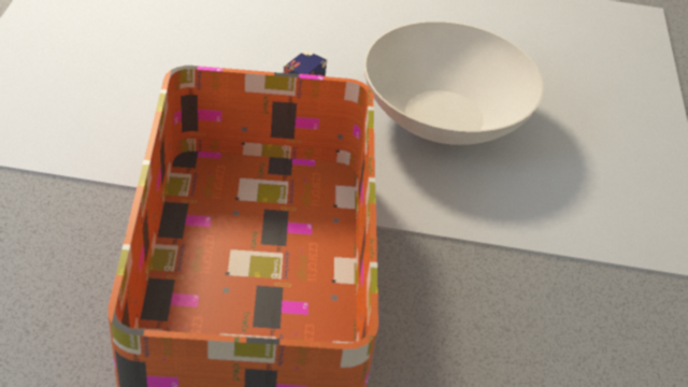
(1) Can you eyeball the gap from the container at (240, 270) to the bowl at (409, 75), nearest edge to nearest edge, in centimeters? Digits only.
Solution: 3
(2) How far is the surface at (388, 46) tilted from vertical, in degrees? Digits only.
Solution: 28
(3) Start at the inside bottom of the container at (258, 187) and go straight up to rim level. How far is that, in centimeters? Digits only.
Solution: 8
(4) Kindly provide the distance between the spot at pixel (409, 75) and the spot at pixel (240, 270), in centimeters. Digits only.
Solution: 25
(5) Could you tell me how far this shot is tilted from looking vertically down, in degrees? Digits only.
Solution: 46
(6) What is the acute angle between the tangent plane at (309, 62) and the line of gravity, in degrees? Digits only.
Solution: 90
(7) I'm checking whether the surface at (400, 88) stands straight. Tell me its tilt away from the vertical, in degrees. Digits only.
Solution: 53
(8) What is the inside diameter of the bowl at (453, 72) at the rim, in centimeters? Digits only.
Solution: 14
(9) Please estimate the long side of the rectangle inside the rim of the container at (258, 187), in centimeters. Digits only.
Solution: 23
